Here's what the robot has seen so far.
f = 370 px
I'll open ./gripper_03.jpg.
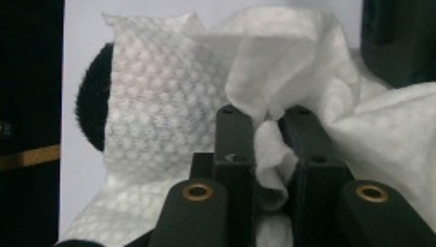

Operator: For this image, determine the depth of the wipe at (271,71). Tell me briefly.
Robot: The depth is 0.095 metres.
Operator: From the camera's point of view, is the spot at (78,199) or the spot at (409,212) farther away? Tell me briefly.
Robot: The more distant is the spot at (78,199).
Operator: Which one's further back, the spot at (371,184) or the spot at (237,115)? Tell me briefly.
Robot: My answer is the spot at (237,115).
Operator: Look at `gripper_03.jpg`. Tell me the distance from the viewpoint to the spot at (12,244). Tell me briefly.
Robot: It's about 0.277 metres away.
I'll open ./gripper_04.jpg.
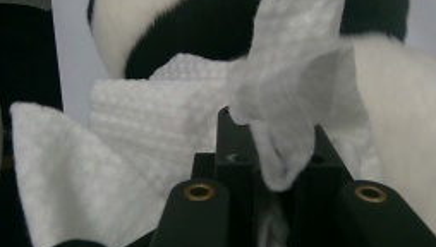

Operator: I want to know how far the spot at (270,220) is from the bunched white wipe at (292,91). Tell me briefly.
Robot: It's about 0.030 metres.
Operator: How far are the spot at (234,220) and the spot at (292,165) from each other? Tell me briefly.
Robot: Just about 0.017 metres.
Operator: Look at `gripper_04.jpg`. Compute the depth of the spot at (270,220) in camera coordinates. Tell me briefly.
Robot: That's 0.085 metres.
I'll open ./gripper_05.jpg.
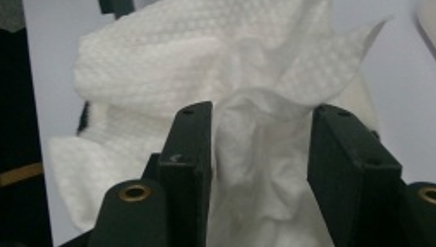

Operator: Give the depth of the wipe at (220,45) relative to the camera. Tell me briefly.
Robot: It's roughly 0.122 metres from the lens.
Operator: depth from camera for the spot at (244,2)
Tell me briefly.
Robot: 0.117 metres from the camera.
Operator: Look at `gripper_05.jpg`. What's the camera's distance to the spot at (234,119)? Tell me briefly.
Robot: It's 0.106 metres away.
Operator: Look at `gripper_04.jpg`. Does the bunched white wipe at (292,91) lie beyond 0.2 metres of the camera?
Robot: nope
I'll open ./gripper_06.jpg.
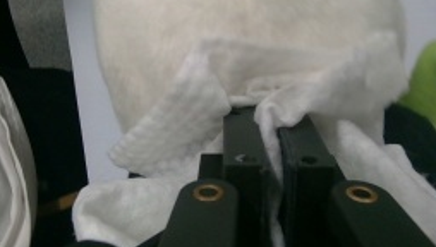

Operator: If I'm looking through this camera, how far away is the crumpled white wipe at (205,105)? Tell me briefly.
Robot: Somewhere near 0.107 metres.
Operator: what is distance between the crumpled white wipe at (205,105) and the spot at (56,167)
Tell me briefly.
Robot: It's about 0.327 metres.
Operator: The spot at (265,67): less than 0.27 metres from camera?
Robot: yep
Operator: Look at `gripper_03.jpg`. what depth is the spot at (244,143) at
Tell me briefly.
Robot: 0.083 metres.
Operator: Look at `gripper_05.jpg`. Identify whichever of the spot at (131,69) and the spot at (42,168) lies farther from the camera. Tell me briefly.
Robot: The spot at (42,168) is more distant.
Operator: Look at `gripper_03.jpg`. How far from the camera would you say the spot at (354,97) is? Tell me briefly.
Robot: 0.094 metres, roughly.
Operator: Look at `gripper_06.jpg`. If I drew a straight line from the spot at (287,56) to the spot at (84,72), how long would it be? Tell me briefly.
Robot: Straight line: 0.257 metres.
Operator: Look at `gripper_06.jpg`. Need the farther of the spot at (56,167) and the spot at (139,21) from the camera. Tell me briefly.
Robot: It would be the spot at (56,167).
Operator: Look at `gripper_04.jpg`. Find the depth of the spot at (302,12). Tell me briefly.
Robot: I'd estimate 0.092 metres.
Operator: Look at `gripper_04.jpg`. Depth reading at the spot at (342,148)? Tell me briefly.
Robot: Approximately 0.095 metres.
